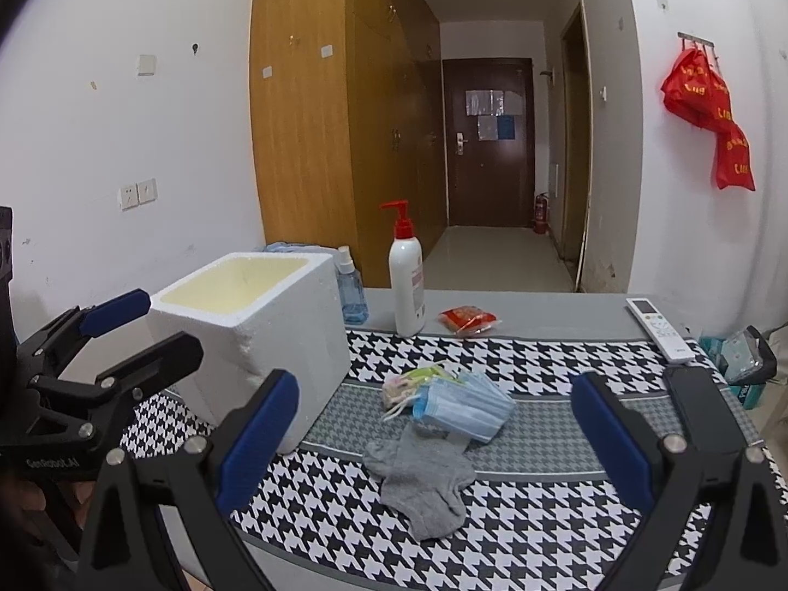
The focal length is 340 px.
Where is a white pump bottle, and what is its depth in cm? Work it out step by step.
Pixel: (407, 282)
Endpoints: (388, 270), (423, 266)
Size in pixels = sqrt((423 - 388)^2 + (270 - 266)^2) = 35 px
Real size: about 5.1 cm
Distance = focal length * real size / size in pixels = 340 * 5.1 / 35 = 49.5 cm
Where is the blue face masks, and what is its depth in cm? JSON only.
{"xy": [466, 405], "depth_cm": 29.5}
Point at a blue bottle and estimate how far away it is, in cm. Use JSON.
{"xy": [352, 296], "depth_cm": 52.4}
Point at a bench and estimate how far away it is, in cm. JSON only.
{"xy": [543, 304], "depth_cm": 56.1}
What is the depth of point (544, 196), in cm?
356.2
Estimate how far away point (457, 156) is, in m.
3.692
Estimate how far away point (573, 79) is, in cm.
215.9
